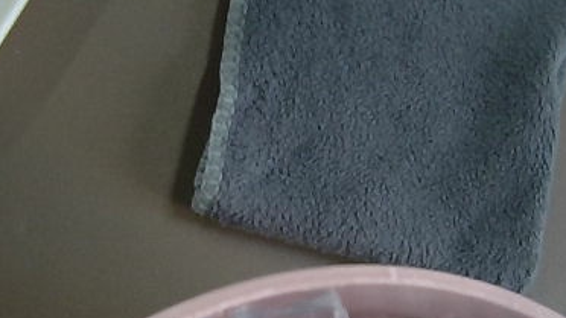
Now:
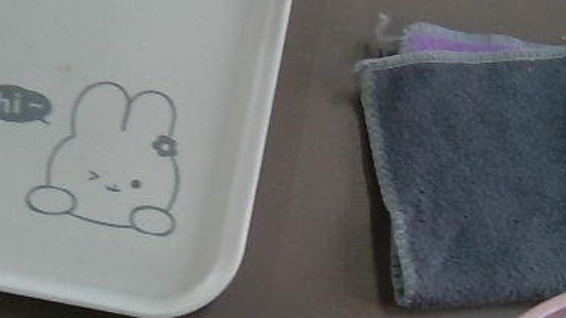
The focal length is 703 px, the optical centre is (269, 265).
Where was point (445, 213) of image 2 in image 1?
[294, 113]
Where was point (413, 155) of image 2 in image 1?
[281, 22]
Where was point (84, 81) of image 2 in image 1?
out of view
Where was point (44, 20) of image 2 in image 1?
out of view
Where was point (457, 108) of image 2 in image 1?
out of view
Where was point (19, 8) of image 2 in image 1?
out of view
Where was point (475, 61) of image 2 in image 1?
out of view
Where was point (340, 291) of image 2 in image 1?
[118, 163]
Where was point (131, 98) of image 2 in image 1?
out of view
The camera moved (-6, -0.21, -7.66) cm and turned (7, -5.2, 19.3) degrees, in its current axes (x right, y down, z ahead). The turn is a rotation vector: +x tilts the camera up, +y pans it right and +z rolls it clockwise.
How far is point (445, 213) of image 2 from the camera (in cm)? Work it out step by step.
Match in image 1: (294, 113)
Lens distortion: small
With the camera's turn undone = (294, 113) rotated by (-7, 5.2, -19.3) degrees = (319, 189)
Parallax in x = 319 - 445 = -126 px
Pixels from centre = 319 - 269 = 50 px
Depth = (focal length · move right - pixels from centre · move ahead) / parallax = (703 · (-6) - 50 · (-7.66)) / (-126) = (-4218 - (-383)) / (-126) = -3835 / (-126) = 30.4 cm
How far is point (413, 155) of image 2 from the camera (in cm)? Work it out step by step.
Match in image 1: (281, 22)
Lens distortion: small
With the camera's turn undone = (281, 22) rotated by (-7, 5.2, -19.3) degrees = (278, 112)
Parallax in x = 278 - 413 = -135 px
Pixels from centre = 278 - 269 = 9 px
Depth = (focal length · move right - pixels from centre · move ahead) / parallax = (703 · (-6) - 9 · (-7.66)) / (-135) = (-4218 - (-68.94)) / (-135) = -4149.06 / (-135) = 30.7 cm
